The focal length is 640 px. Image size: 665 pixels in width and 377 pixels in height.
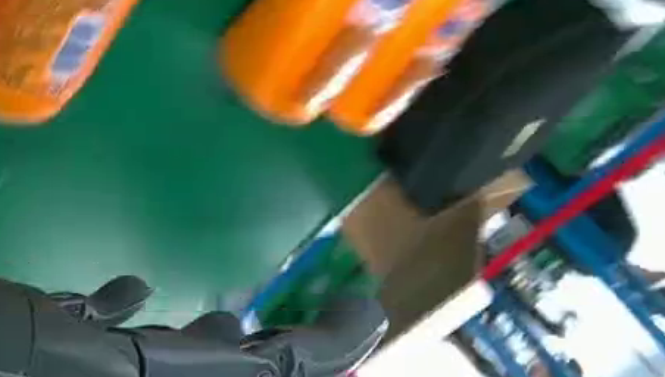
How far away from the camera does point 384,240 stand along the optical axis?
101.4cm

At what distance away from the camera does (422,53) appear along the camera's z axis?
1.584 feet

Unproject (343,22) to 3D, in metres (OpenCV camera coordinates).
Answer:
(0.005, -0.100, 0.386)

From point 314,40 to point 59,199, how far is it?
22.7 cm

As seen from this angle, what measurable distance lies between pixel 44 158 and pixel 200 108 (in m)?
0.126

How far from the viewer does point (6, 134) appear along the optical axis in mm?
361

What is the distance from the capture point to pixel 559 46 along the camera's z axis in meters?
0.658

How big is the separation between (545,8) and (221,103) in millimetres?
370

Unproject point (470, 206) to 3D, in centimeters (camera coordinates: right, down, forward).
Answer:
(18.2, 2.4, 90.9)

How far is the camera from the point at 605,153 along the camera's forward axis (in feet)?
9.077

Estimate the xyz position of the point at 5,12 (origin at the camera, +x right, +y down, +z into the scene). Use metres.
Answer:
(-0.122, -0.066, 0.219)

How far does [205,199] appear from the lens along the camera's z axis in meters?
0.622

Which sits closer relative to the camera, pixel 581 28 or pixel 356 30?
pixel 356 30

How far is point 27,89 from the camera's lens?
0.810 ft

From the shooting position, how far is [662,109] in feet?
8.570

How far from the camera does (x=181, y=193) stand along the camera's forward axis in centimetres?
57.6

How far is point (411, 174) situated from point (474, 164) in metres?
0.072

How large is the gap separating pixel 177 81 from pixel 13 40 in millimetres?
205

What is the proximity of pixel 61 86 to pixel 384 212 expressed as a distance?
2.545ft

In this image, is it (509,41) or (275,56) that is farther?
(509,41)
